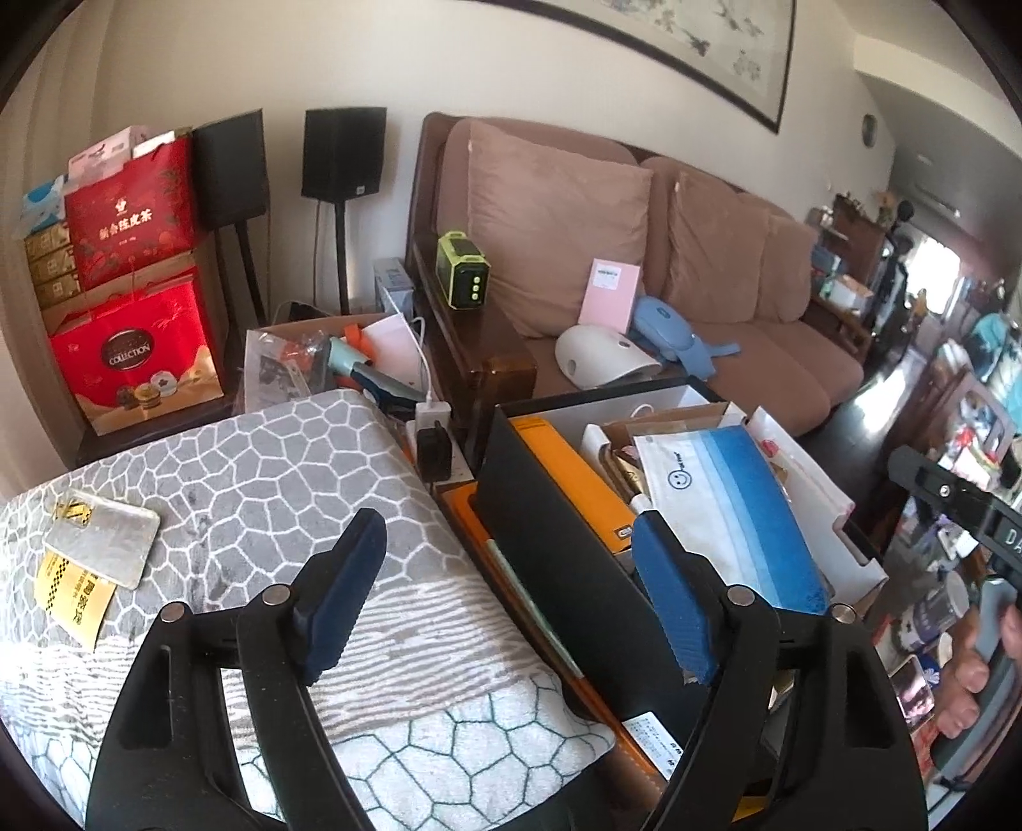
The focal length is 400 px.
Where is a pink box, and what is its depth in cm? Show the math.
Pixel: (609, 291)
Endpoints: (585, 289), (634, 301)
Size in the image = √((634 − 585)² + (301 − 289)²) = 50 px
Physical size ≈ 11.7 cm
Depth = focal length × physical size / size in the image = 400 × 11.7 / 50 = 93.6 cm
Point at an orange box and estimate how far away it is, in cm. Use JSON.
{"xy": [575, 473], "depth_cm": 27.4}
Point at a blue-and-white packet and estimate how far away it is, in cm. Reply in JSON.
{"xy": [734, 504], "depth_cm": 23.2}
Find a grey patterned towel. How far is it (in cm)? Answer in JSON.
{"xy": [255, 486], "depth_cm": 28.5}
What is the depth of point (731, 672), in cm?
4.7
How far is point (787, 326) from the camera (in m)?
1.41
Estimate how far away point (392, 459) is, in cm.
33.9
